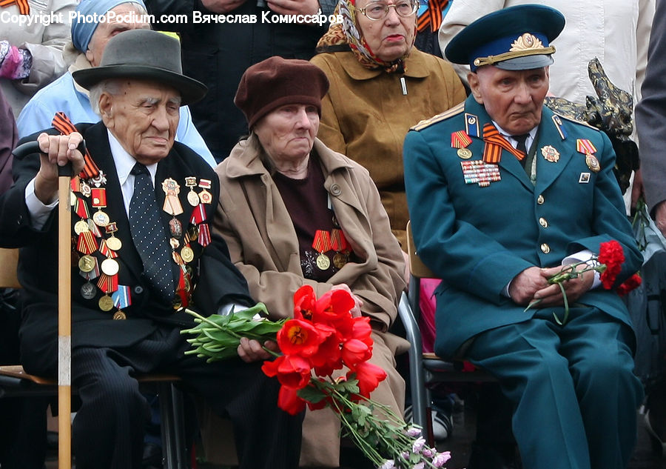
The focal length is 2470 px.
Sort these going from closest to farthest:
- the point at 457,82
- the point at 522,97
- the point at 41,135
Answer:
the point at 41,135 < the point at 522,97 < the point at 457,82

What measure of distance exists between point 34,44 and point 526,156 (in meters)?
3.59

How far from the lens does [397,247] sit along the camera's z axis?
11281 millimetres

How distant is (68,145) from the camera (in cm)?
873

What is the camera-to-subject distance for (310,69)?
10.9 metres

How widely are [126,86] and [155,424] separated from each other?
280 centimetres

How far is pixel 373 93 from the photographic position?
12859 mm

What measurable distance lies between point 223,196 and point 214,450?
120cm

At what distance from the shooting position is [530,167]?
35.7 ft

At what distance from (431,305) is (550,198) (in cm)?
137

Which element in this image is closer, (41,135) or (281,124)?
(41,135)

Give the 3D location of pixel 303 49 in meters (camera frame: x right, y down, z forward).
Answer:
(-0.17, -1.04, 13.95)

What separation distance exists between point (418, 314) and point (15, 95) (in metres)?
2.79

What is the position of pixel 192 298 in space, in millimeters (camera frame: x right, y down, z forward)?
(-572, 261, 10016)

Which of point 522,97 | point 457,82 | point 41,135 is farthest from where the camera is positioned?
point 457,82

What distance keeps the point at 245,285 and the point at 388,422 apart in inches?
45.6

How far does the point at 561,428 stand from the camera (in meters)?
9.43

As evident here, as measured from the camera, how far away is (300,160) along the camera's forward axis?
1098 centimetres

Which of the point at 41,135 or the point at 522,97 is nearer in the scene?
the point at 41,135

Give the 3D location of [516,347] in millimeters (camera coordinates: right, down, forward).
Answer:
(741, 453, 9953)

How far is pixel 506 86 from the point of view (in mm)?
10805

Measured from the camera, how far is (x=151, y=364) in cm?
938

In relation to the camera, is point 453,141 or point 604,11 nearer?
point 453,141
